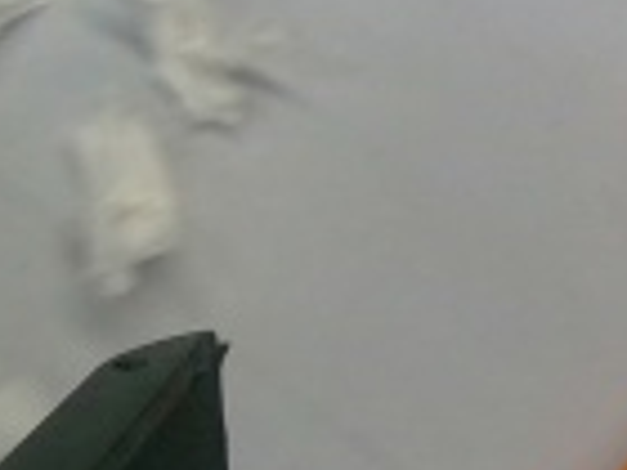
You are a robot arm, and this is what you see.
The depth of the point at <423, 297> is 21.7 centimeters.
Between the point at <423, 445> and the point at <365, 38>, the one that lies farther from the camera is the point at <365, 38>.
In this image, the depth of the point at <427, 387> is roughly 20.5 centimeters.
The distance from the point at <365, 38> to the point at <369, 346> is 8.9 centimeters.
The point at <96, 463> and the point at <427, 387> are 13.6 centimeters apart.
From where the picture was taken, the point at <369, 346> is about 21.1 centimeters away.
